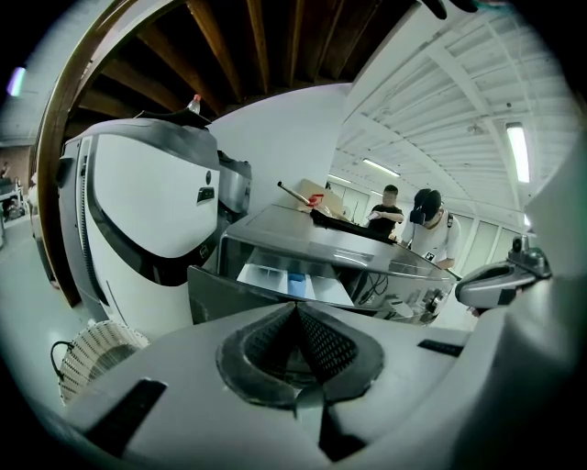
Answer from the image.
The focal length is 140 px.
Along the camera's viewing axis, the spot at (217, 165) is 0.53 metres out.
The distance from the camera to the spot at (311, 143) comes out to 1.37 metres.
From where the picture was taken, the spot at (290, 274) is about 0.20 metres away.
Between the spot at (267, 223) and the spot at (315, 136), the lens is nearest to the spot at (267, 223).
